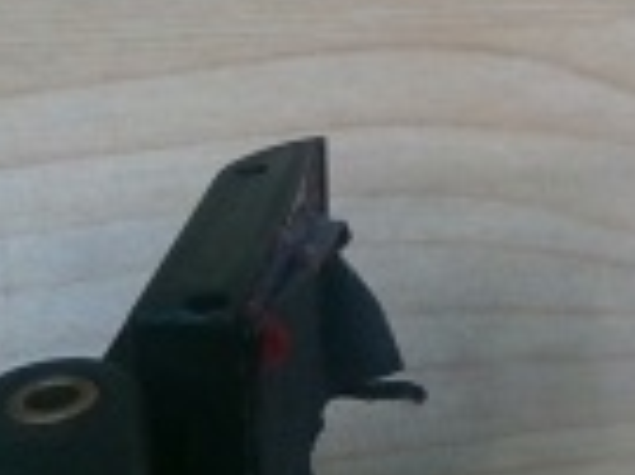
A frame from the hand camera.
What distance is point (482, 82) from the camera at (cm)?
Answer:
Point (482, 82) sits about 15.4 cm away.
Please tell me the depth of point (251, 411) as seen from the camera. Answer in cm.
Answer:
It's 7.7 cm away.
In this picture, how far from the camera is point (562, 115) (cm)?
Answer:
Close to 15.1 cm.
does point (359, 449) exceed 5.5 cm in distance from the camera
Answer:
yep
